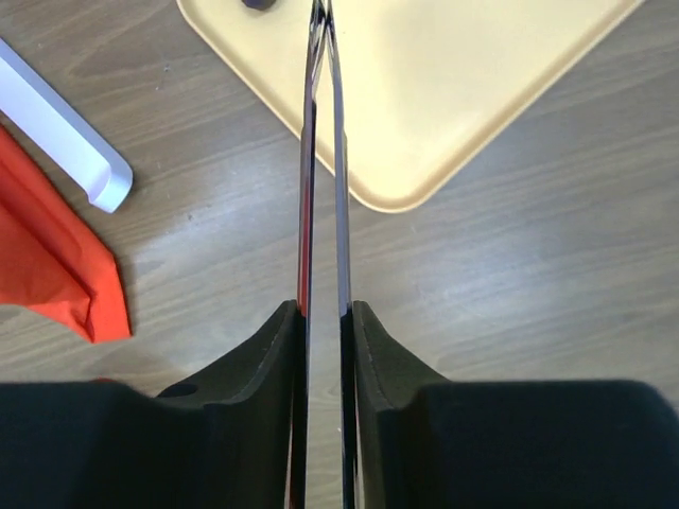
> Report the depth value at the point at (343, 121).
~11.1 in
> Which of the point at (320, 436) and the point at (301, 42) is at the front, depth-wise?
the point at (301, 42)
> What's the spatial distance between the point at (476, 293) and the point at (320, 436)?
~6.7 in
> Work out how far the point at (620, 227) is from the camera's viewpoint.
~11.1 in
